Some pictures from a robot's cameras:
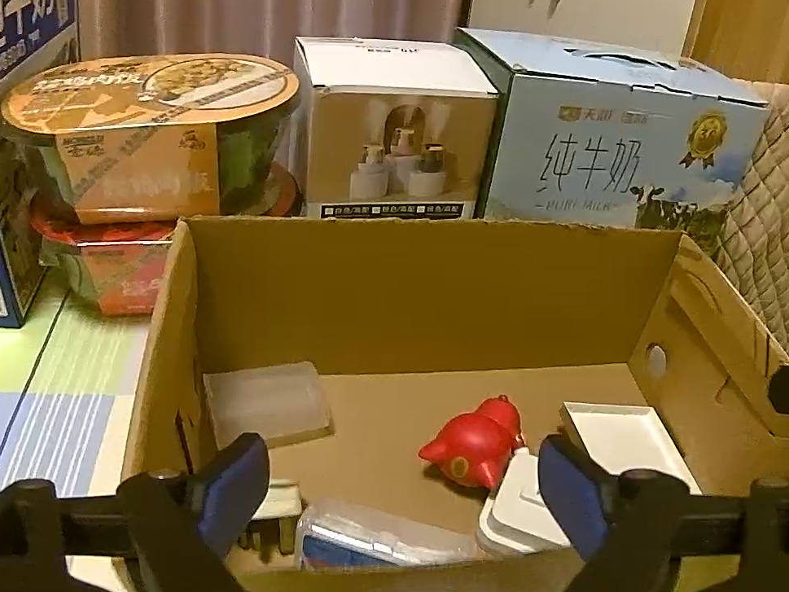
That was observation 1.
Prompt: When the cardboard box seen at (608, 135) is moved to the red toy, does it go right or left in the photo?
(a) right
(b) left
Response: b

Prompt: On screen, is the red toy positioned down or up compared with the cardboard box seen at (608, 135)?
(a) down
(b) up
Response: a

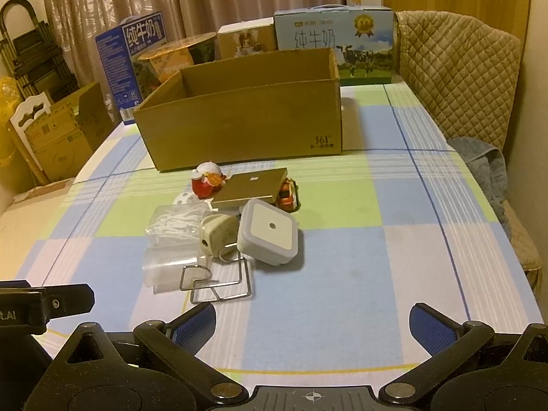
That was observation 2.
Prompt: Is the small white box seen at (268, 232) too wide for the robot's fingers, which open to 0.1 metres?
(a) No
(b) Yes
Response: a

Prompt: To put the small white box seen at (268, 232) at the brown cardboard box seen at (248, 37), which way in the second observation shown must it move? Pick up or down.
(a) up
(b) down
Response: a

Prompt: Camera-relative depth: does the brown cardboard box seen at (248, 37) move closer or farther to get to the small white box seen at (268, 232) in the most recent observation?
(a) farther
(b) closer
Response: b

